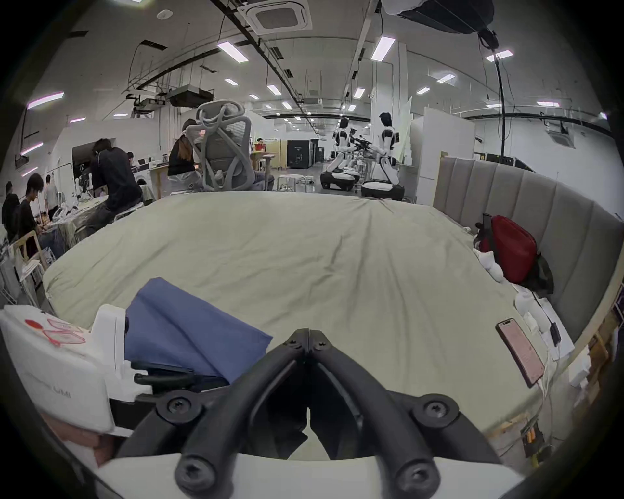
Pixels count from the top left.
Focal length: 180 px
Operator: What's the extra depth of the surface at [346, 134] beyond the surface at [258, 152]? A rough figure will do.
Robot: Something like 1.5 m.
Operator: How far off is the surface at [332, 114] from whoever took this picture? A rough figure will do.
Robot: 6.2 m.
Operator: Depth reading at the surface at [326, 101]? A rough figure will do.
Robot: About 5.9 m.
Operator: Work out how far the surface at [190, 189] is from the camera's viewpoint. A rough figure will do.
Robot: 1.5 m from the camera.
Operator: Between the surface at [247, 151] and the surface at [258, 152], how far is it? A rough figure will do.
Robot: About 0.5 m apart.
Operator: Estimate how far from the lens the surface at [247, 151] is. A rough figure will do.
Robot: Its depth is about 1.2 m.
